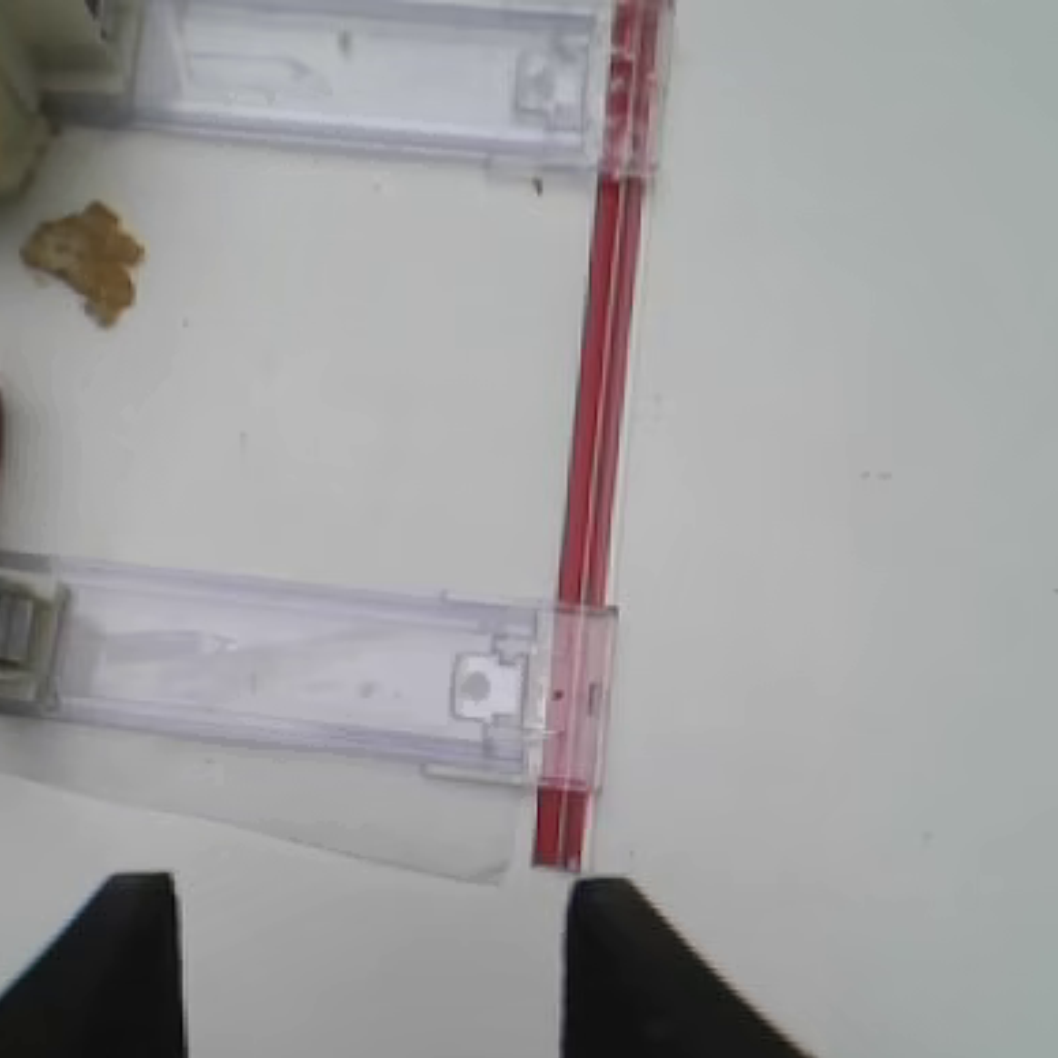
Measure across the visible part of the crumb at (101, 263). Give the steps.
Real size ~ 2.4 cm
Opposite edges: (49, 221), (134, 290)
Apparent size = sqrt((134 - 49)**2 + (290 - 221)**2) = 109 px
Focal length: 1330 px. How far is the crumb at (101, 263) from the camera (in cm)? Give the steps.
Depth = focal length * real size / apparent size = 1330 * 2.4 / 109 = 29.3 cm
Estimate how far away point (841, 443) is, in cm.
28.2
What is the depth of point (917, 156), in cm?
28.8
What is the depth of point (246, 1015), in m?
0.273
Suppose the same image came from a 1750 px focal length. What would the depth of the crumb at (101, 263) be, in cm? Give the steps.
Depth = focal length * real size / apparent size = 1750 * 2.4 / 109 = 38.5 cm
